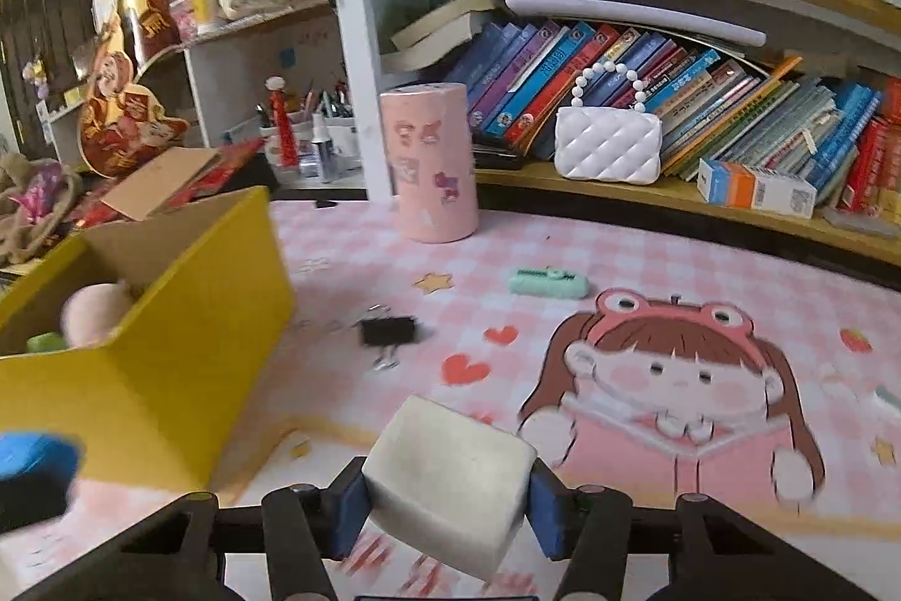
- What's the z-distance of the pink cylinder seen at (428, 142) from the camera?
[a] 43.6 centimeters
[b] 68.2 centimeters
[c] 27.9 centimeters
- a
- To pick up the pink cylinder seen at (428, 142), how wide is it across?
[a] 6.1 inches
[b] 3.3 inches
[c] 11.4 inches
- b
